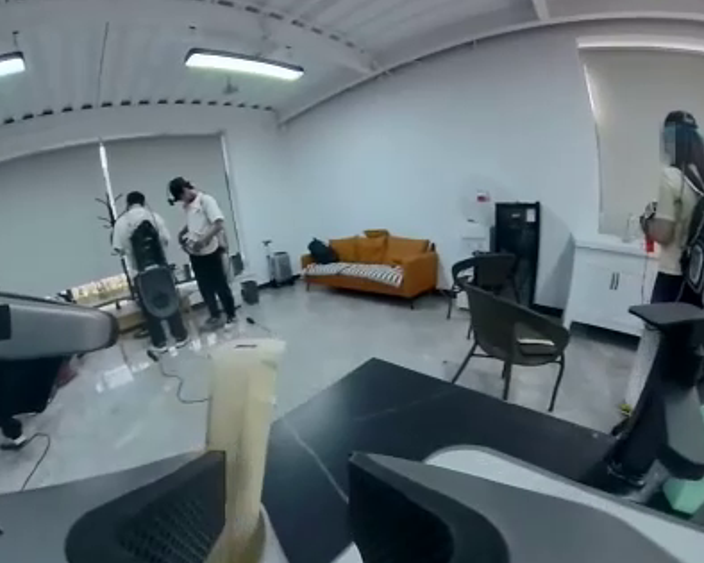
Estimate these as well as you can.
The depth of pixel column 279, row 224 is 4.3 metres.
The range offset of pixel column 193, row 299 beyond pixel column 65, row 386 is 1.7 metres.
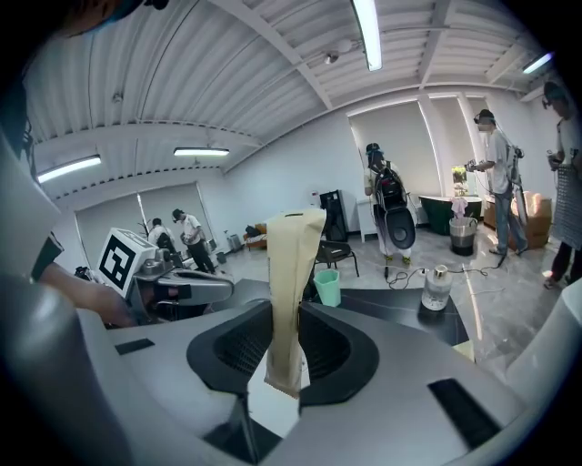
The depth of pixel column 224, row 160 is 3.7 metres.
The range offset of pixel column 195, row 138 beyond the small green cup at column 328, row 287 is 1.6 metres.
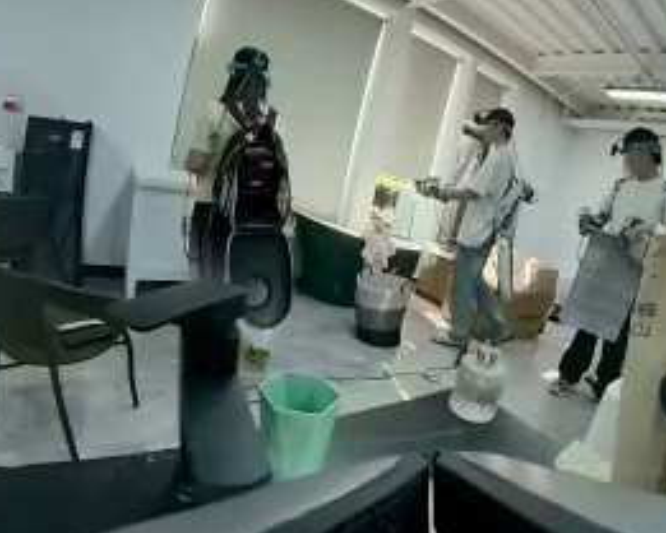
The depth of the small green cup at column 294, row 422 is 0.3 metres.
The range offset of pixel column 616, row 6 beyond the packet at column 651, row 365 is 2.0 metres.
